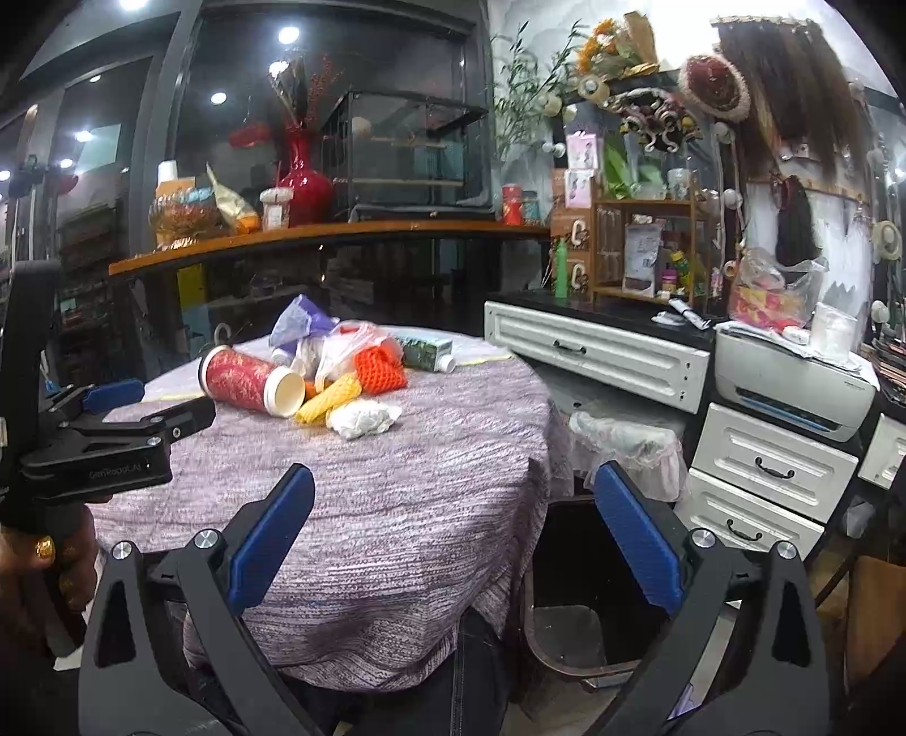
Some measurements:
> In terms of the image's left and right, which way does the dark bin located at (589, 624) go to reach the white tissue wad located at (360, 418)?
left
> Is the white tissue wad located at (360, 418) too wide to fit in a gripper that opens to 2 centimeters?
yes
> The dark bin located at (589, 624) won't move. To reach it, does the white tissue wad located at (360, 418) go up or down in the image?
down
